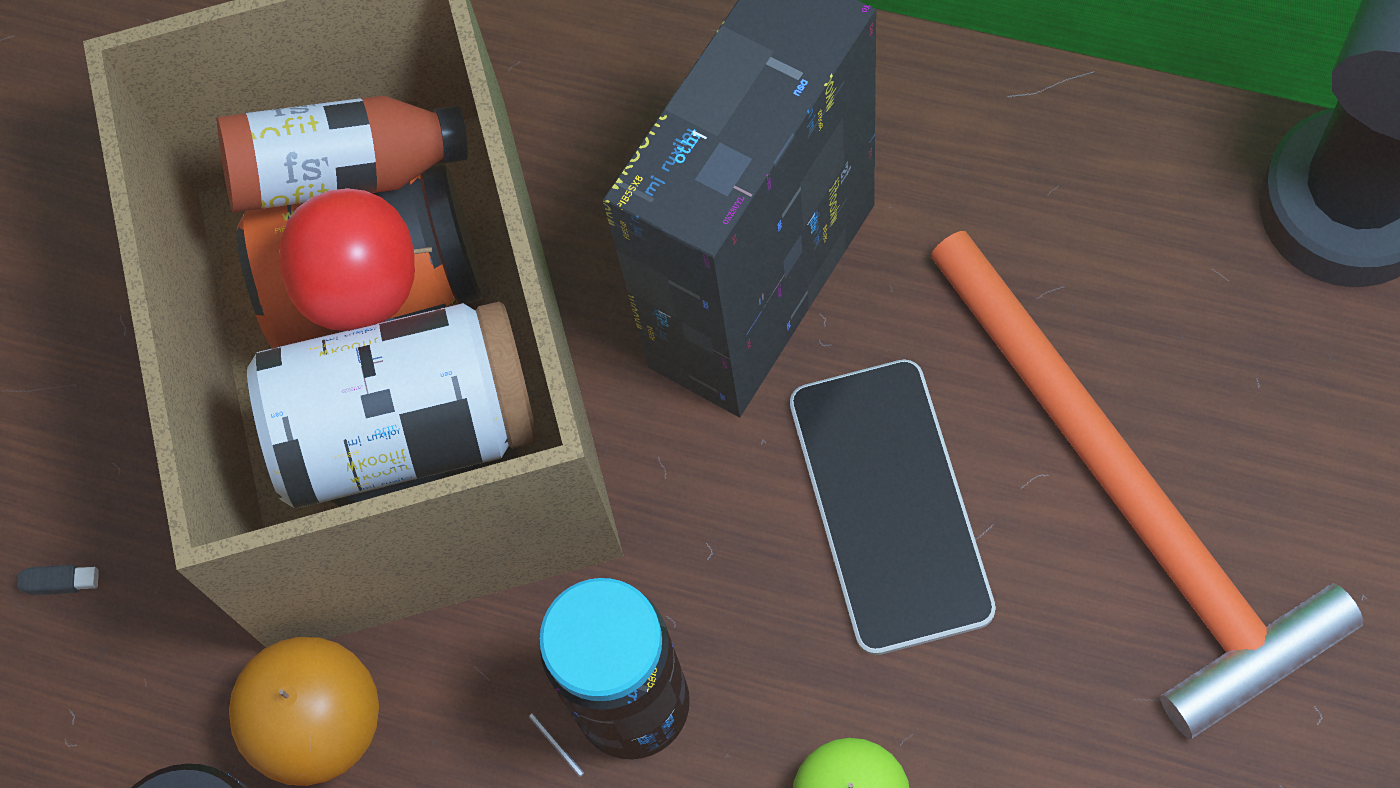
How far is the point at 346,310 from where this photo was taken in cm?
102.1

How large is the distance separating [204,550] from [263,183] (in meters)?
0.213

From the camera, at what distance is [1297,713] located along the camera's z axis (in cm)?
107.0

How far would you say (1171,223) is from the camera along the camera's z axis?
46.23 inches

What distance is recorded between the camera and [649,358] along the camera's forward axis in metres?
1.149

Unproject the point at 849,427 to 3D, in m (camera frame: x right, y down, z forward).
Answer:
(0.083, 0.019, 1.136)

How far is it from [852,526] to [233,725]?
0.345 meters

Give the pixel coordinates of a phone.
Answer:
[891, 508]

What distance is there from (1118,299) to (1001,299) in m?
0.073

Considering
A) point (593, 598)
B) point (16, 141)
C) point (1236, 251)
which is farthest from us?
point (16, 141)

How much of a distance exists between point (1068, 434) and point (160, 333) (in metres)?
0.484

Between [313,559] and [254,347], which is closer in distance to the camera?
[313,559]

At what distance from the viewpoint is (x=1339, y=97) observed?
0.997 metres

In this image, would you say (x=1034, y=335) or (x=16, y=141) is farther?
(x=16, y=141)

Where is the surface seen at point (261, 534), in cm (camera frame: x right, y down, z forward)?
(-20.8, 6.7, 96.8)

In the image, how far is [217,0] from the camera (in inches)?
50.28

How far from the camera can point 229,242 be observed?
3.978ft

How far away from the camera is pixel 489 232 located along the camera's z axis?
47.32 inches
